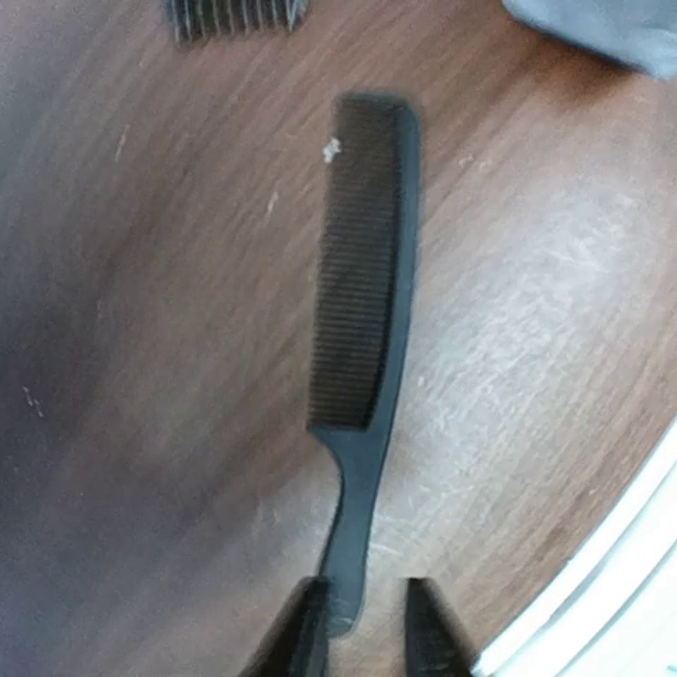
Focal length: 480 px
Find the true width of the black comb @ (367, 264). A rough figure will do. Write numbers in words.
Twenty-seven millimetres
